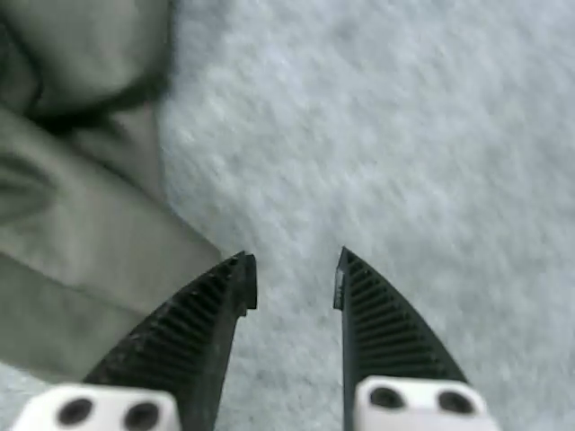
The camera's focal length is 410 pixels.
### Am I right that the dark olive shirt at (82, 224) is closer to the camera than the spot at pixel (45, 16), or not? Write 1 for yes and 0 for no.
0

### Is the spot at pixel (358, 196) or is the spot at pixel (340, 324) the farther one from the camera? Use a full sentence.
Given the spot at pixel (358, 196) and the spot at pixel (340, 324), the farther one from the lens is the spot at pixel (340, 324).

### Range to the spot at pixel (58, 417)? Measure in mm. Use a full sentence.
The camera is separated from the spot at pixel (58, 417) by 71 millimeters.

